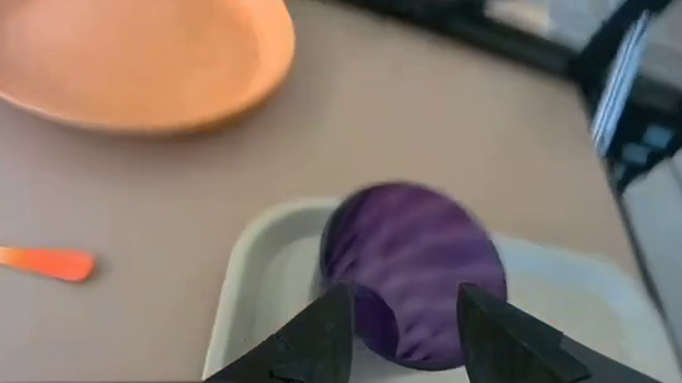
measured depth of the spoon at [60, 263]: 26.0 centimeters.
required lateral move for the spoon at [60, 263]: Left.
